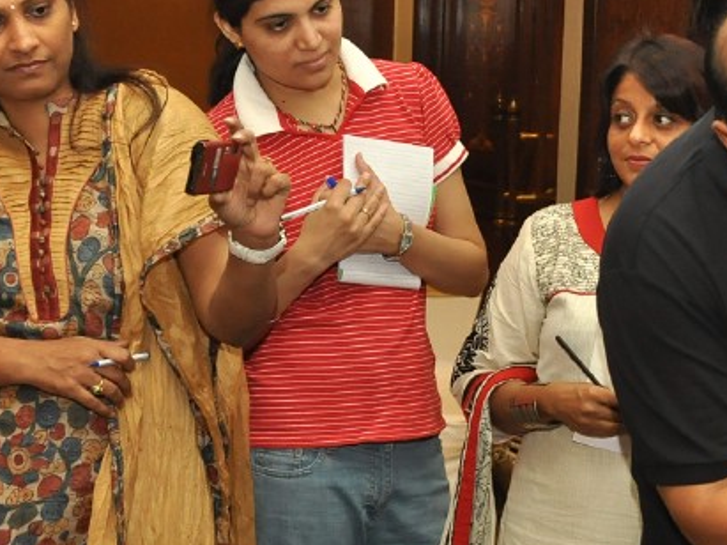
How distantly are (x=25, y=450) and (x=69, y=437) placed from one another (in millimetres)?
56

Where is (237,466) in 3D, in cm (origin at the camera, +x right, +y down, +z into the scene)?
(-17, 26, 206)

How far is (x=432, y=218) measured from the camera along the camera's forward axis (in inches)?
92.0

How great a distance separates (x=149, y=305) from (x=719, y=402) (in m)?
0.80

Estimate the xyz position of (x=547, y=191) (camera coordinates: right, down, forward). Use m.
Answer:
(0.94, -0.42, 7.80)

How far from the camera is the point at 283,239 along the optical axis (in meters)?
1.99

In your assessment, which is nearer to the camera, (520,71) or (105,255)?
(105,255)

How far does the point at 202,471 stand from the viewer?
2.03 m

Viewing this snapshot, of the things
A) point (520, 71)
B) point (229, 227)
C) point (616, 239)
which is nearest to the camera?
point (616, 239)

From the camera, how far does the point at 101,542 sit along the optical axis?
6.43ft

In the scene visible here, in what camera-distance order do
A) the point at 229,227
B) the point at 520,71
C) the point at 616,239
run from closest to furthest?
the point at 616,239 < the point at 229,227 < the point at 520,71

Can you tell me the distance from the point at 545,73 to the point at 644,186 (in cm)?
620

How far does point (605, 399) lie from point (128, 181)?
0.68 meters

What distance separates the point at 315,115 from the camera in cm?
224

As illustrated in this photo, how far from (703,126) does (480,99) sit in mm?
6566

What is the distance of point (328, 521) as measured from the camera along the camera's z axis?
7.06 feet

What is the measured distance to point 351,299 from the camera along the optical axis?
2199 millimetres

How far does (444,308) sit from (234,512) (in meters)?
3.80

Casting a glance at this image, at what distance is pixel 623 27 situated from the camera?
4.24m

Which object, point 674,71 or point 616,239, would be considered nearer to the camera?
point 616,239

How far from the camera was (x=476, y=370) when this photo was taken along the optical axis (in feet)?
7.48

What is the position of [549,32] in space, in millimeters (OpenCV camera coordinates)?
(933, -1202, 7657)

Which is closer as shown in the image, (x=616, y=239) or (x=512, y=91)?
(x=616, y=239)
